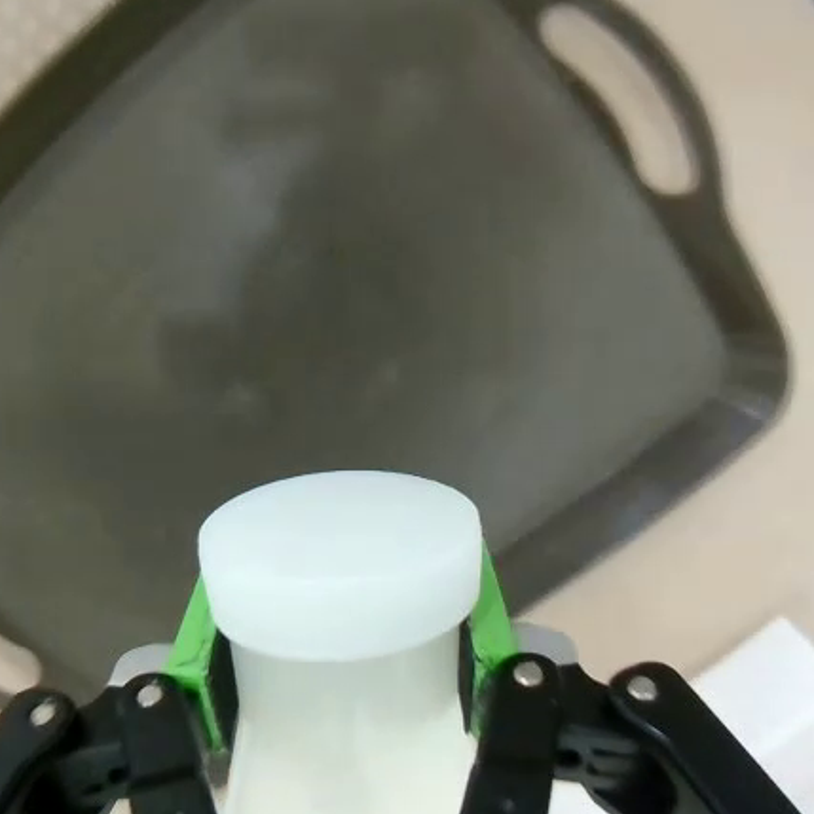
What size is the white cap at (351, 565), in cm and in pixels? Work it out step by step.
Actual span: about 4.9 cm
Edge pixels: (202, 573), (481, 559)
Apparent span = sqrt((481 - 202)^2 + (573 - 559)^2) = 279 px
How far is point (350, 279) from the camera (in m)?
0.258
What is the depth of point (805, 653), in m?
0.292
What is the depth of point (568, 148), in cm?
23.9
